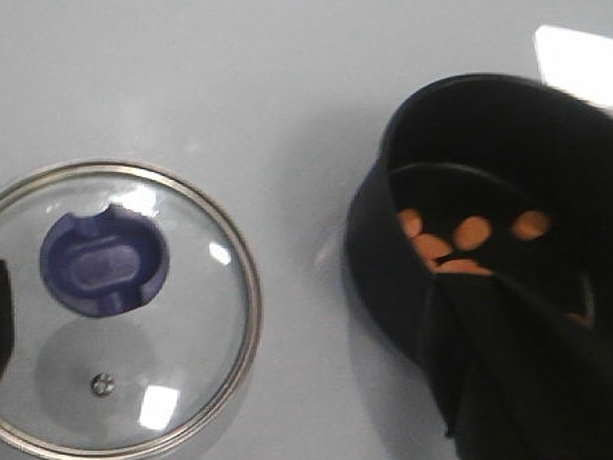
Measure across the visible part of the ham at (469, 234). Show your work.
Real span ≈ 2.5 cm
Opposite edges: (457, 245), (485, 220)
Span in pixels = √((485 - 457)² + (245 - 220)²) = 38 px
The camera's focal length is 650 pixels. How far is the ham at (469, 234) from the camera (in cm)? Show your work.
Depth = focal length · real span / span in pixels = 650 · 2.5 / 38 = 42.8 cm
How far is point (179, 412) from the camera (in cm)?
33.3
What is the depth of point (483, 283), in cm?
10.0
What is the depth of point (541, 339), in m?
0.09
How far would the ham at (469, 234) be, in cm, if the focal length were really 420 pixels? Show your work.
Depth = focal length · real span / span in pixels = 420 · 2.5 / 38 = 27.6 cm
